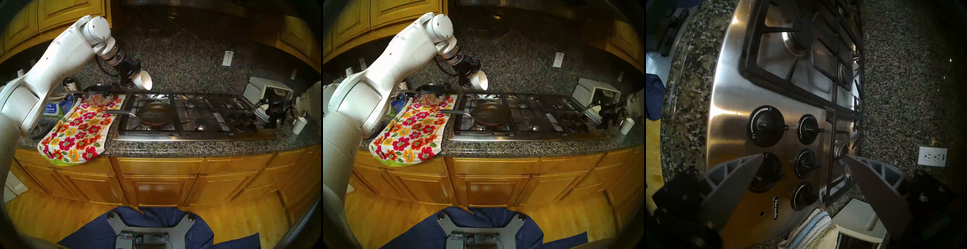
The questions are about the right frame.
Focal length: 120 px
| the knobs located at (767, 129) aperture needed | 3 inches |
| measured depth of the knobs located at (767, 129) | 8 inches |
